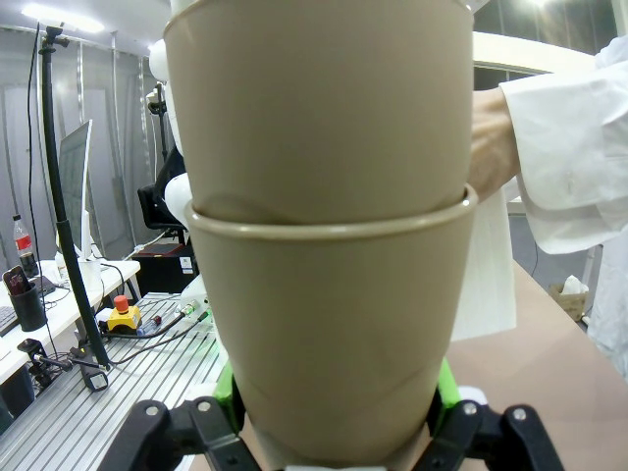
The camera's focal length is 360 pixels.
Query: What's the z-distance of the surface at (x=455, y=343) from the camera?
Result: I'd say 528 mm.
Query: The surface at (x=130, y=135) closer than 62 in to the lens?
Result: no
